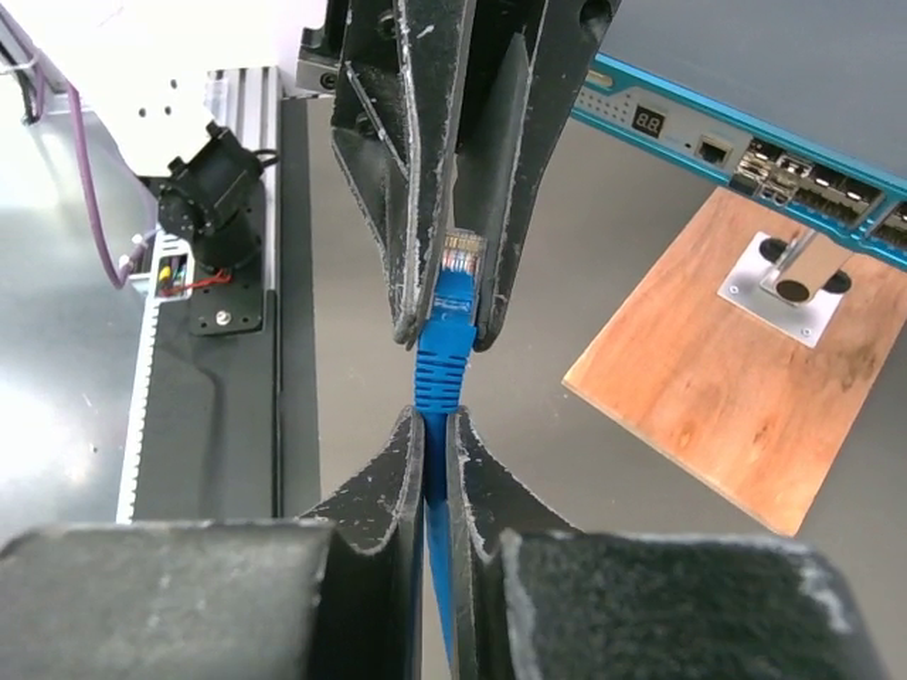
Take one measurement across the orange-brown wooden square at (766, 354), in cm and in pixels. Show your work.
Real size ≈ 22.1 cm
Edge pixels: (647, 274), (856, 414)
Size in the image = √((856 - 647)² + (414 - 274)²) = 252 px
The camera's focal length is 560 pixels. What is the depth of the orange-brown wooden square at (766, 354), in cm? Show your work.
Depth = focal length · real size / size in the image = 560 · 22.1 / 252 = 49.1 cm
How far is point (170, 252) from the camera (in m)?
0.589
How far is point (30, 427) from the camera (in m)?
0.499
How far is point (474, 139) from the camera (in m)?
0.147
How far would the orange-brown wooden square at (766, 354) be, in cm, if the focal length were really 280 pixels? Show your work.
Depth = focal length · real size / size in the image = 280 · 22.1 / 252 = 24.6 cm
